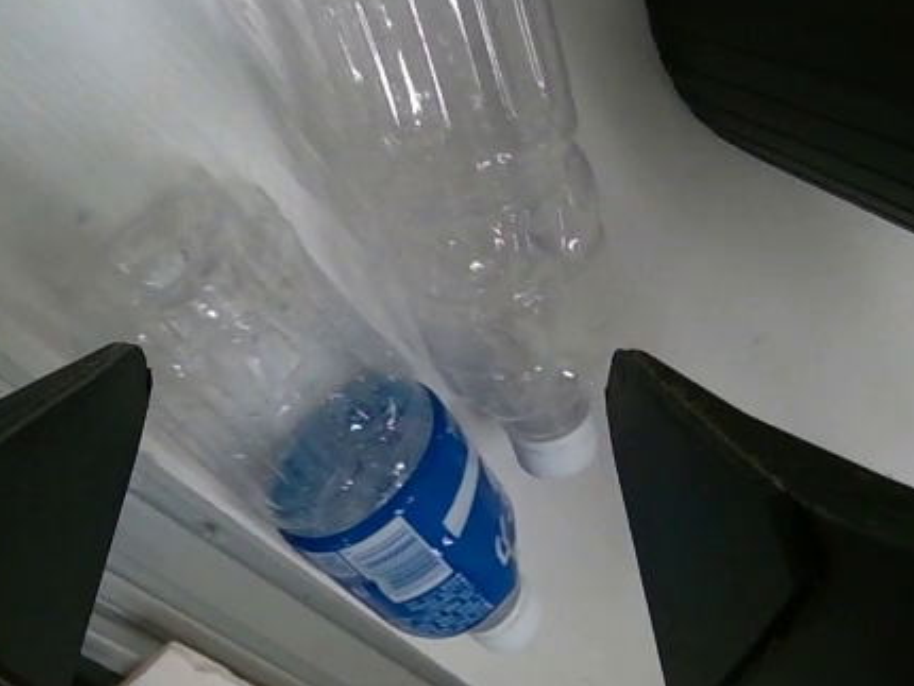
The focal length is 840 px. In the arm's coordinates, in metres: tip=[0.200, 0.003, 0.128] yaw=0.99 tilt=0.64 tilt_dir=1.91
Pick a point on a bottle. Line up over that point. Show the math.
Bottle: pixel (279, 389)
Spot straight below the gripper: (227, 189)
Offset right in the picture ≈ 0.013 m
Offset up in the picture ≈ -0.072 m
Picture right, in the arm's axes = (cos(yaw), sin(yaw)) = (cos(0.99), sin(0.99)) = (0.549, 0.836)
Picture up, in the arm's axes = (-sin(yaw), cos(yaw)) = (-0.836, 0.549)
Move = offset right * picture right + offset up * picture up = 0.013 * (0.549, 0.836) + (-0.072) * (-0.836, 0.549) = (0.067, -0.029) m
Goal = tip + move = (0.200, 0.003) + (0.067, -0.029) = (0.267, -0.026) m
Length of the move = sqrt(0.067^2 + (-0.029)^2) = 0.073 m
Lined up before moving (within 0.02 m)? 0.073 >= 0.02, so no
